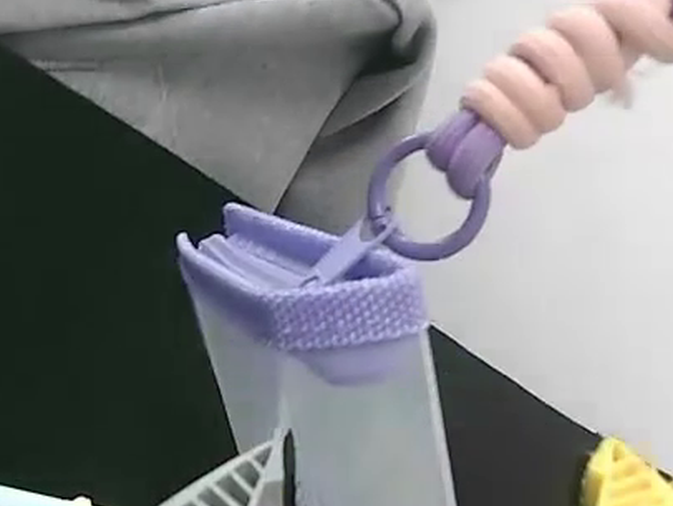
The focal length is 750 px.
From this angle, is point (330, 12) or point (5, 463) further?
point (330, 12)

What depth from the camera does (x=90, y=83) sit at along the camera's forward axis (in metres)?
0.473

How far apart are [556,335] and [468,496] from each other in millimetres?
534

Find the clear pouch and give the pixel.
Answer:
(343,418)

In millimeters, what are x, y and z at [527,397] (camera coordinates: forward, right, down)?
(606, 155, 116)

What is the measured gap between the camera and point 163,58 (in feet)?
1.559

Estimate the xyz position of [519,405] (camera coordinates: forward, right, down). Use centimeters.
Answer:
(58.4, 14.3, 11.9)

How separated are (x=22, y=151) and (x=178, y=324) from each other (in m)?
0.110

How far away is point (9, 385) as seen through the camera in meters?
0.271

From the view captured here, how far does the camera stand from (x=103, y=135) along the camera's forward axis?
1.380 feet

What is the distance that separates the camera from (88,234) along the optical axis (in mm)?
355

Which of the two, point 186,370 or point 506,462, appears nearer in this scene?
point 186,370

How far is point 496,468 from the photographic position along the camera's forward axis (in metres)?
0.487

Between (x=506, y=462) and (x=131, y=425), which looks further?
(x=506, y=462)

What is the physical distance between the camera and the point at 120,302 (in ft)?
1.113

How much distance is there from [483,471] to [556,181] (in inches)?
25.75

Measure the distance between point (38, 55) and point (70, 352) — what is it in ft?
0.775

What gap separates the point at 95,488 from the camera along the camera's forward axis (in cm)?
26.8
